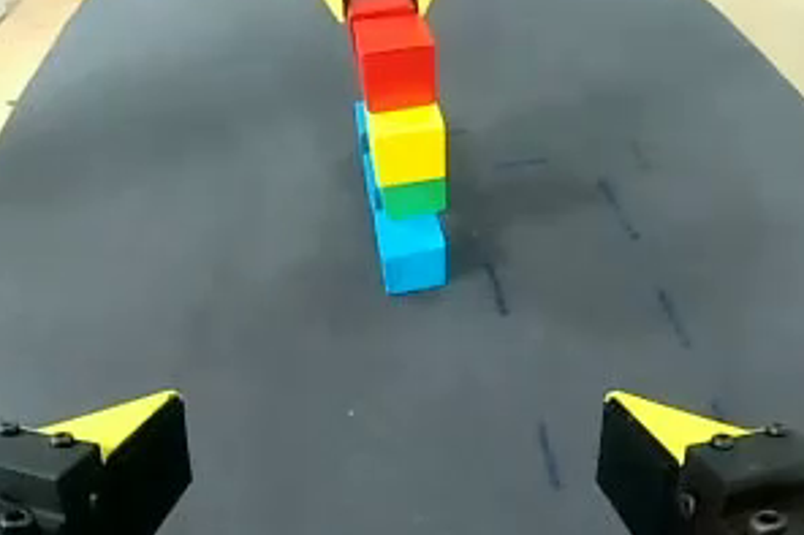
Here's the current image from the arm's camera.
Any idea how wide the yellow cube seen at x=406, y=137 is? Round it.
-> 1 inch.
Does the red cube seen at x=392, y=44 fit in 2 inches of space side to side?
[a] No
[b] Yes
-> [b]
